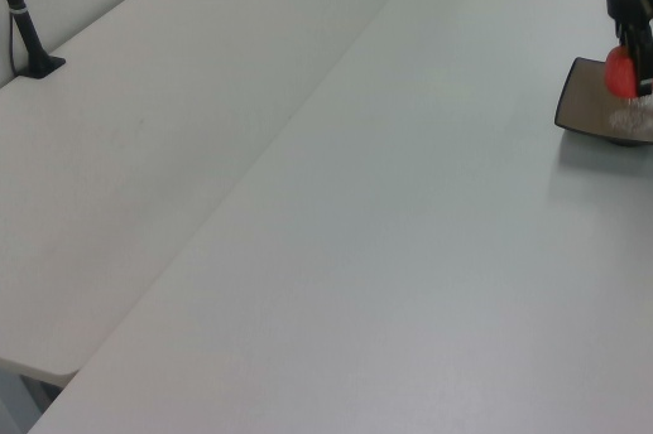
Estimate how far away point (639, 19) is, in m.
1.056
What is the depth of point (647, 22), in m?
1.060
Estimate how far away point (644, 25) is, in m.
1.062
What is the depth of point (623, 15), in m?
1.061
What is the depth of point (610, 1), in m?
1.067
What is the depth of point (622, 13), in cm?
106.0
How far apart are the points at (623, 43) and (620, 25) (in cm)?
5.5
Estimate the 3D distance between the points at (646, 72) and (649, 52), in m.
0.037
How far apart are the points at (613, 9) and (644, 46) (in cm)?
6.8
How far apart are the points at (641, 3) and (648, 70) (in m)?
0.098
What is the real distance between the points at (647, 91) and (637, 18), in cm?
12.0
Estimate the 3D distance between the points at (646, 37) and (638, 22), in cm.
2.3
